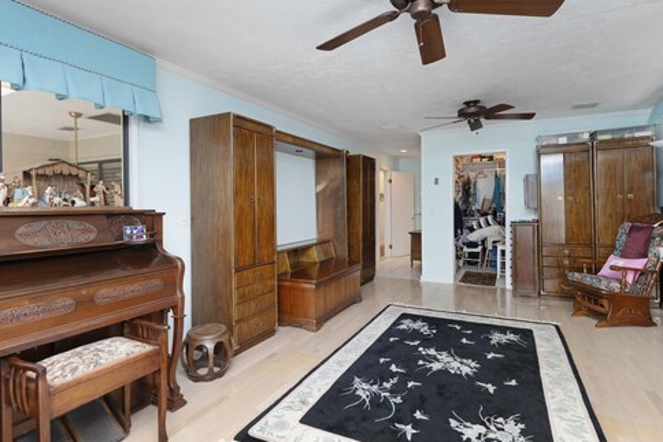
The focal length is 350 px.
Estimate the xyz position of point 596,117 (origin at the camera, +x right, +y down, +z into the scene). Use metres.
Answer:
(3.79, -1.49, 4.86)

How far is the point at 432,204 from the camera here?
5.92 metres

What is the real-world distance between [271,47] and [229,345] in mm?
2373

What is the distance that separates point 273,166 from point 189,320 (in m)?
1.66

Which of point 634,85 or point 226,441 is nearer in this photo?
point 226,441

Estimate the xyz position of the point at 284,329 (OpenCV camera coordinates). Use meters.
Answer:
(-0.50, 1.15, 3.74)

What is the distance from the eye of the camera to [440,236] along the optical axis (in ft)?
19.3

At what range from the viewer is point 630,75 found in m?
3.35

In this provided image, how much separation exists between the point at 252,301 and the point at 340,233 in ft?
6.55

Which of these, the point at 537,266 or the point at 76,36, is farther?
the point at 537,266

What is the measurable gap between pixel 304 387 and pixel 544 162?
4.33m

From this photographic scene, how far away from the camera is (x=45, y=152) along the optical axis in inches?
91.5

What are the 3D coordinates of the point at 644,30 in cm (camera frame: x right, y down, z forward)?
(228, -139, 246)

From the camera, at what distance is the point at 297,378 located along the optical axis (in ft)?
8.74

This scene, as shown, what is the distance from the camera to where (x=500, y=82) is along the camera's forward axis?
3.52m

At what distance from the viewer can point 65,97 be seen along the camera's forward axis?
2309mm

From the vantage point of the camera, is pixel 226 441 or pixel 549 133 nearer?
pixel 226 441

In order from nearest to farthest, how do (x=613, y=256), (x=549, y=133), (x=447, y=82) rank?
(x=447, y=82) → (x=613, y=256) → (x=549, y=133)

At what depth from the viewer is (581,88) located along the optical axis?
3.68 meters

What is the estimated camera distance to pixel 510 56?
114 inches

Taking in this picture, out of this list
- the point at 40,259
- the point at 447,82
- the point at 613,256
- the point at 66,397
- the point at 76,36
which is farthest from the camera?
the point at 613,256

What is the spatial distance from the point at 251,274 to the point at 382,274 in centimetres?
387

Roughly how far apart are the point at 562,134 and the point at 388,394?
4359 millimetres
